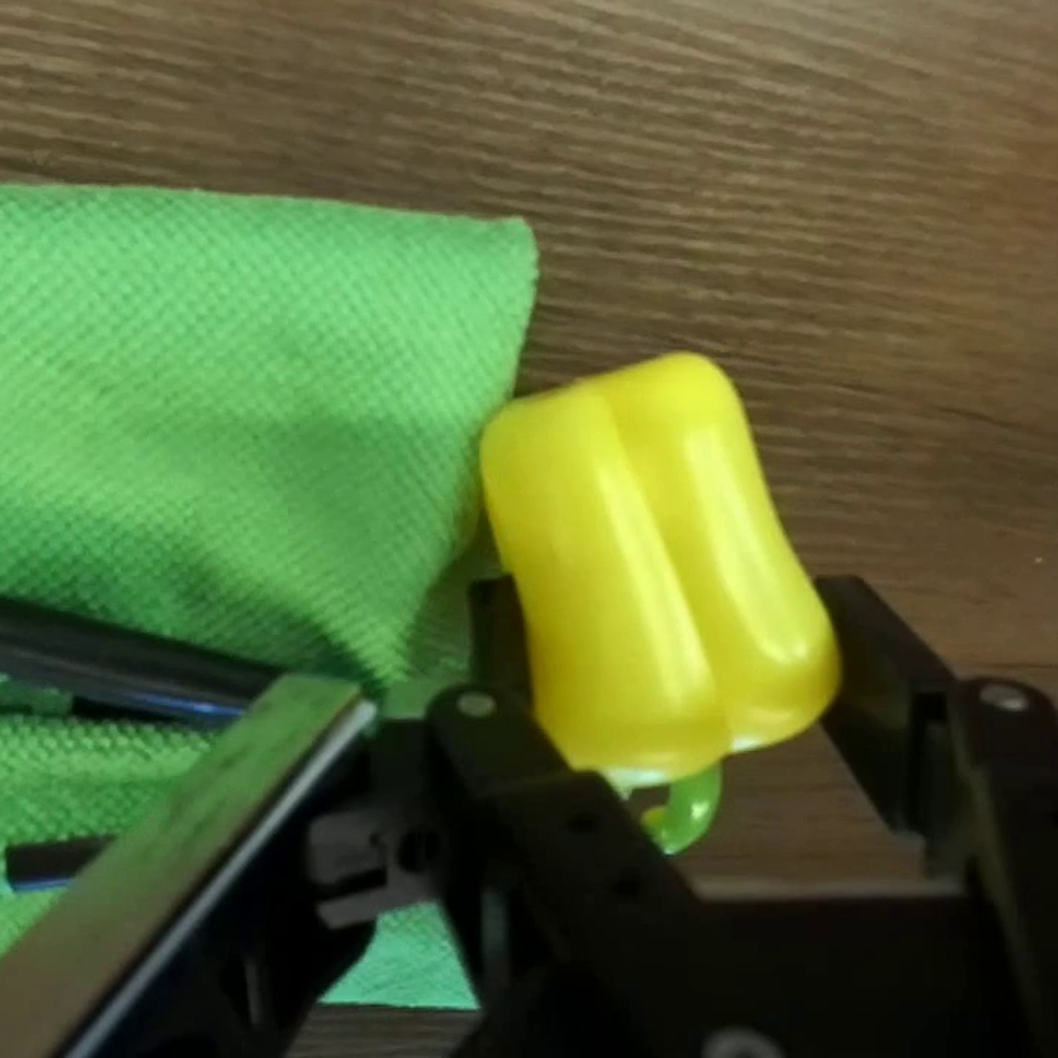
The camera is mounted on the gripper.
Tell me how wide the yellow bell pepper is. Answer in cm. 4.0 centimetres
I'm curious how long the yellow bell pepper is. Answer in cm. 5.9 centimetres
